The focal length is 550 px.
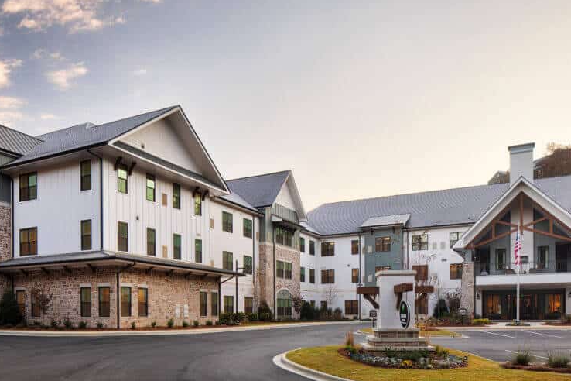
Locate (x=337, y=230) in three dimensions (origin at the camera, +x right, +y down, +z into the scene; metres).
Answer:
(5.81, 4.47, 61.67)

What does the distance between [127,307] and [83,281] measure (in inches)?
115

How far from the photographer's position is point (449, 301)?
49.3m

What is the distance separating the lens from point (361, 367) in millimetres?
14087

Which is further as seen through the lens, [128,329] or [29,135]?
[29,135]

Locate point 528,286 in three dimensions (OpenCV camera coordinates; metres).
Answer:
(20.47, 8.14, 47.43)

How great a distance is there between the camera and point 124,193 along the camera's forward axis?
31.8 m

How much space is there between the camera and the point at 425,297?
18436mm

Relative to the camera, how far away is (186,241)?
37676 millimetres

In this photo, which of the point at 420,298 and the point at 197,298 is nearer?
the point at 420,298

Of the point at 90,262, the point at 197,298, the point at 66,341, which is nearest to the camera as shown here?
the point at 66,341

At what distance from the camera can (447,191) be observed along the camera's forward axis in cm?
6171

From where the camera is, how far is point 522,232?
47.2 meters

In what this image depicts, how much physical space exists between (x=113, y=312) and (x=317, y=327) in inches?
554

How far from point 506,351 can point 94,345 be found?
599 inches

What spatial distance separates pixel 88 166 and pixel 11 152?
6.81m

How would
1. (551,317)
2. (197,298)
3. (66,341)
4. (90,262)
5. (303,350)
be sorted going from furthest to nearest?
(551,317) → (197,298) → (90,262) → (66,341) → (303,350)

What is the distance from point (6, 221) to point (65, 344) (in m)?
15.9

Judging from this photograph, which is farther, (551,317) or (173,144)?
(551,317)

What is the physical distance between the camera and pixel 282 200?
5282 cm

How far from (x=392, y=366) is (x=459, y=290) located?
4113 centimetres

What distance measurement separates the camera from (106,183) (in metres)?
30.3

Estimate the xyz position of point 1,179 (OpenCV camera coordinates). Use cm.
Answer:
(-1782, -70, 3324)
